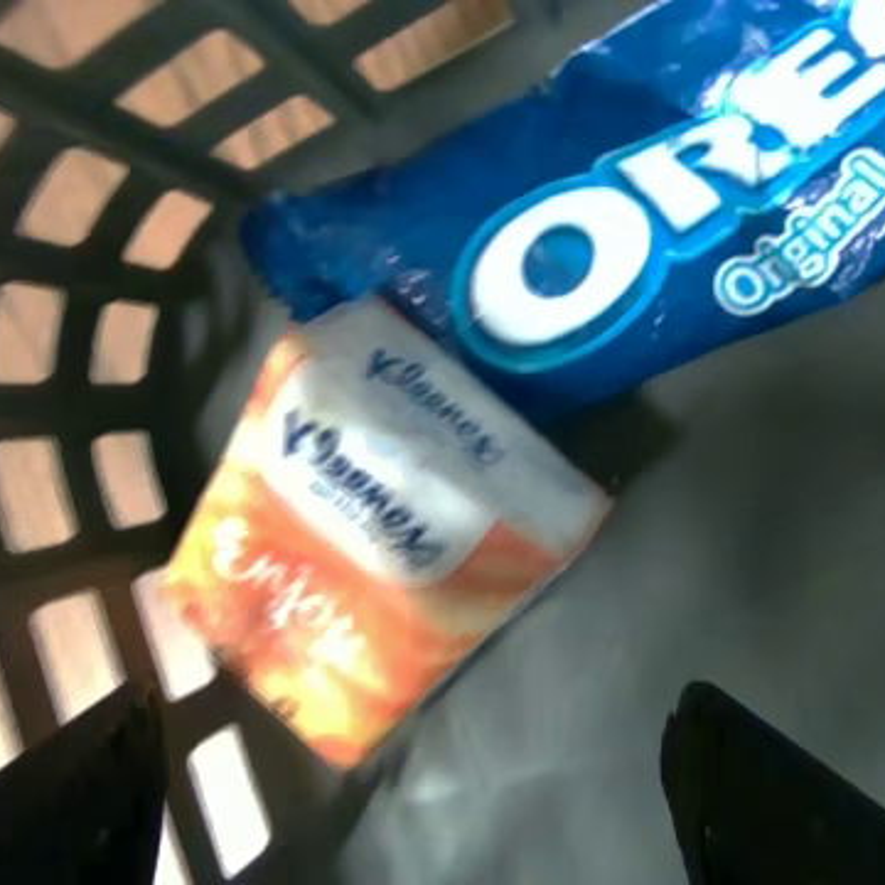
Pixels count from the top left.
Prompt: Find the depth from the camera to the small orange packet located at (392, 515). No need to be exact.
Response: around 12 cm

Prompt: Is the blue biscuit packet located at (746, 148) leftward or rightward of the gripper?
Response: right

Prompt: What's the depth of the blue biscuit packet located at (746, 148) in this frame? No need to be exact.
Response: around 12 cm

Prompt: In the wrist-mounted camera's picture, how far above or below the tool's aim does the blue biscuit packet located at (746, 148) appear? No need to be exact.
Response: up 6 cm

